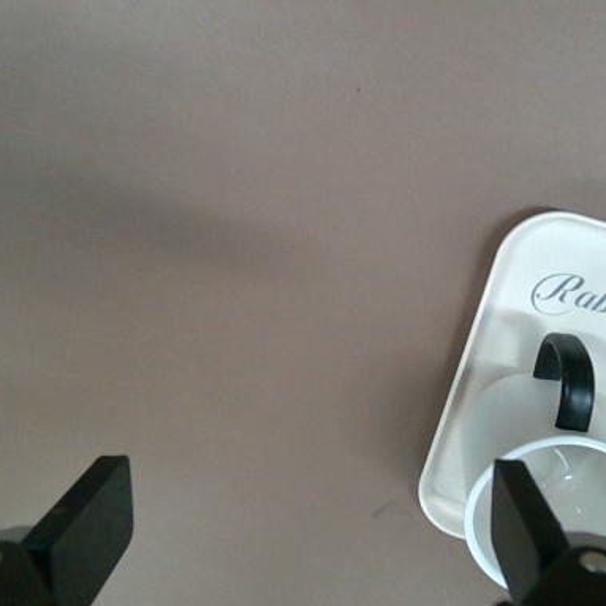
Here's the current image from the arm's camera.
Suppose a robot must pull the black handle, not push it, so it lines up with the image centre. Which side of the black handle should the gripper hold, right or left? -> left
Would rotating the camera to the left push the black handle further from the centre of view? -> yes
